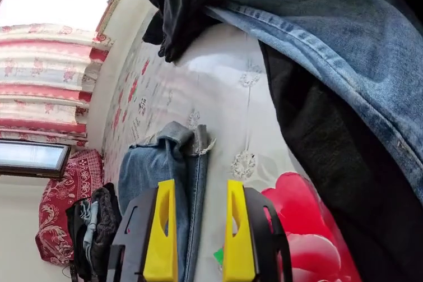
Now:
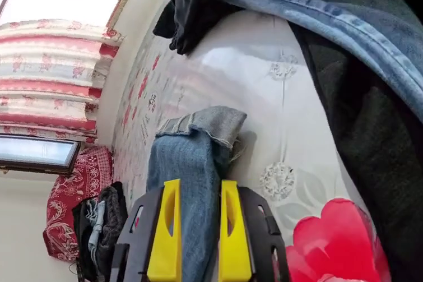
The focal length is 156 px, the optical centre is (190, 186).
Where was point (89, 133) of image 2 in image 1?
[79, 136]
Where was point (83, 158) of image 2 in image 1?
[73, 161]
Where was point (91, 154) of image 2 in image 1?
[82, 157]
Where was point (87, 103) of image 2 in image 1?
[78, 107]
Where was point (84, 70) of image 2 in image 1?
[74, 74]
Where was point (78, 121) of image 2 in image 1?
[68, 125]
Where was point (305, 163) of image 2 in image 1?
[263, 149]
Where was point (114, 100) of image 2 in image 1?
[104, 103]
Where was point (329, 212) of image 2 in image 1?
[281, 183]
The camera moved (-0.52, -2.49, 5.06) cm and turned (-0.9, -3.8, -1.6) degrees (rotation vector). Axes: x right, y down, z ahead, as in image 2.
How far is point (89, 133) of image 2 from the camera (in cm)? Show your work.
Match in image 1: (79, 136)
Lens distortion: too large to triangulate
Depth by eye ≈ 161.4 cm
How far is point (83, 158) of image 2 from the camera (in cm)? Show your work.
Match in image 1: (73, 161)
Lens distortion: too large to triangulate
Depth by eye ≈ 171.0 cm
